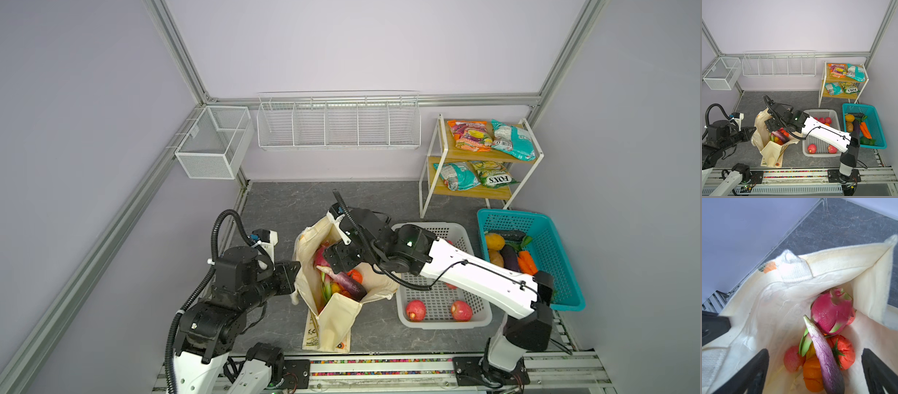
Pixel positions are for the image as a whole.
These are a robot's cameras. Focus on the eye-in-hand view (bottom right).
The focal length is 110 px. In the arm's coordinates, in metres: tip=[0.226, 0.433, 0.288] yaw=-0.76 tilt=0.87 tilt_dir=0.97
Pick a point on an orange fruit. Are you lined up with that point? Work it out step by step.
Orange fruit: pixel (812, 374)
Spot straight below the gripper: (827, 346)
Error right in the image ≈ -0.037 m
Error up in the image ≈ -0.054 m
Image right, in the arm's axes = (cos(yaw), sin(yaw)) = (cos(-0.76), sin(-0.76)) = (0.725, -0.689)
Image up, in the arm's axes = (-sin(yaw), cos(yaw)) = (0.689, 0.725)
Move = error right * image right + error up * image up = -0.037 * (0.725, -0.689) + (-0.054) * (0.689, 0.725) = (-0.064, -0.014) m
Goal = tip + move = (0.226, 0.433) + (-0.064, -0.014) = (0.162, 0.419) m
Distance to move = sqrt((-0.064)^2 + (-0.014)^2) = 0.066 m
Lined up (within 0.02 m)? 0.066 >= 0.02, so no
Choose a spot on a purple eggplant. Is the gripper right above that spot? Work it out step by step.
Purple eggplant: pixel (826, 359)
Spot straight below the gripper: (827, 346)
Error right in the image ≈ -0.003 m
Error up in the image ≈ -0.022 m
Image right, in the arm's axes = (cos(yaw), sin(yaw)) = (cos(-0.76), sin(-0.76)) = (0.725, -0.689)
Image up, in the arm's axes = (-sin(yaw), cos(yaw)) = (0.689, 0.725)
Move = error right * image right + error up * image up = -0.003 * (0.725, -0.689) + (-0.022) * (0.689, 0.725) = (-0.017, -0.014) m
Goal = tip + move = (0.226, 0.433) + (-0.017, -0.014) = (0.209, 0.419) m
Distance to move = sqrt((-0.017)^2 + (-0.014)^2) = 0.022 m
Lined up (within 0.02 m)? 0.022 >= 0.02, so no
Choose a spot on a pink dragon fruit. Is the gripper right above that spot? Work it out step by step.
Pink dragon fruit: pixel (831, 313)
Spot straight below the gripper: (827, 346)
Error right in the image ≈ 0.013 m
Error up in the image ≈ 0.058 m
Image right, in the arm's axes = (cos(yaw), sin(yaw)) = (cos(-0.76), sin(-0.76)) = (0.725, -0.689)
Image up, in the arm's axes = (-sin(yaw), cos(yaw)) = (0.689, 0.725)
Move = error right * image right + error up * image up = 0.013 * (0.725, -0.689) + 0.058 * (0.689, 0.725) = (0.049, 0.033) m
Goal = tip + move = (0.226, 0.433) + (0.049, 0.033) = (0.275, 0.466) m
Distance to move = sqrt(0.049^2 + 0.033^2) = 0.059 m
Lined up (within 0.02 m)? 0.059 >= 0.02, so no
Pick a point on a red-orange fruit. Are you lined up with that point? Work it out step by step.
Red-orange fruit: pixel (845, 350)
Spot straight below the gripper: (827, 346)
Error right in the image ≈ 0.037 m
Error up in the image ≈ -0.009 m
Image right, in the arm's axes = (cos(yaw), sin(yaw)) = (cos(-0.76), sin(-0.76)) = (0.725, -0.689)
Image up, in the arm's axes = (-sin(yaw), cos(yaw)) = (0.689, 0.725)
Move = error right * image right + error up * image up = 0.037 * (0.725, -0.689) + (-0.009) * (0.689, 0.725) = (0.021, -0.032) m
Goal = tip + move = (0.226, 0.433) + (0.021, -0.032) = (0.247, 0.401) m
Distance to move = sqrt(0.021^2 + (-0.032)^2) = 0.038 m
Lined up (within 0.02 m)? 0.038 >= 0.02, so no
